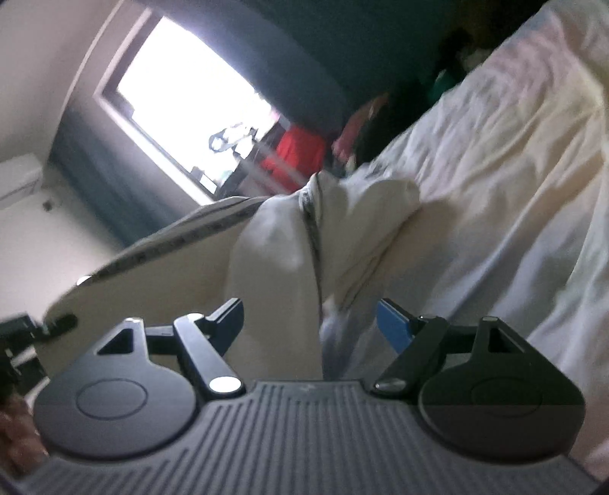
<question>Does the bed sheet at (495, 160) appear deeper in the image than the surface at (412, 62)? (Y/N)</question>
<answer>N</answer>
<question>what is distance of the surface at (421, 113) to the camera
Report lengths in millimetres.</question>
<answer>977 mm</answer>
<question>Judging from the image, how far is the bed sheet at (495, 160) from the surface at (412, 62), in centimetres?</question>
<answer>139.5 cm</answer>
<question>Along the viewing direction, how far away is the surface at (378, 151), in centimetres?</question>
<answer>106.2 cm</answer>
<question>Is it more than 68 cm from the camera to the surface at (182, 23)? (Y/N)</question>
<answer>Y</answer>
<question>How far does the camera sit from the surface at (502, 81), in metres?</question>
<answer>0.378 m</answer>
